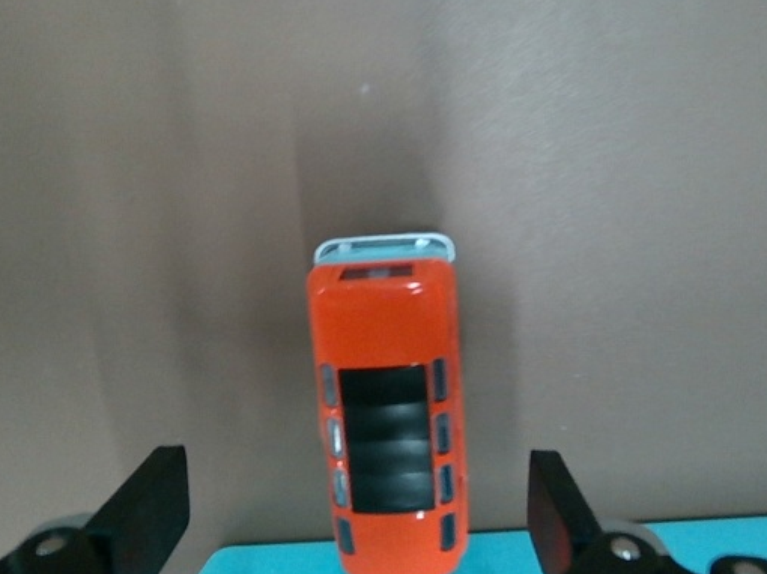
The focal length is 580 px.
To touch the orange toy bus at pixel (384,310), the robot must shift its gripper one centimetre to the right, four centimetres up and one centimetre forward.
